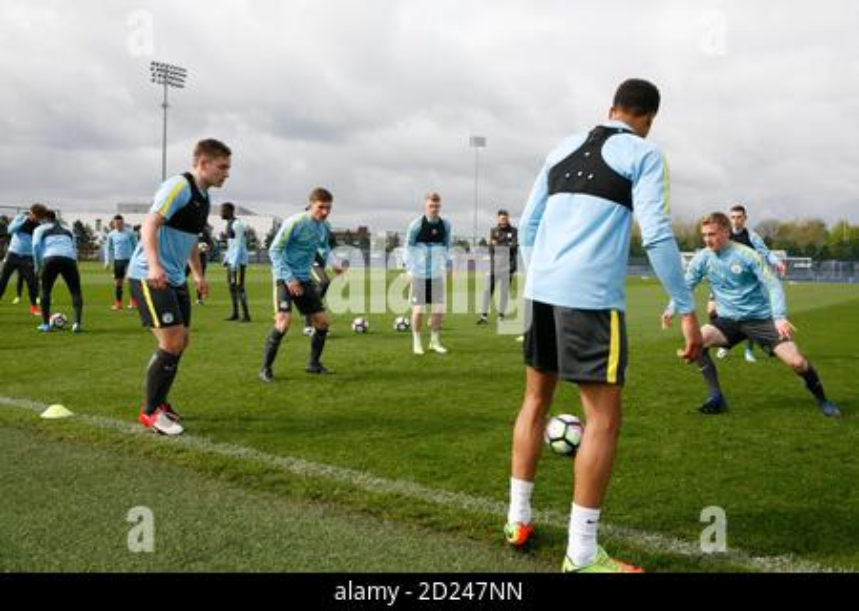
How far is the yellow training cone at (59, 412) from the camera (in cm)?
612.1
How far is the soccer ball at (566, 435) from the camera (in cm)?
456.6
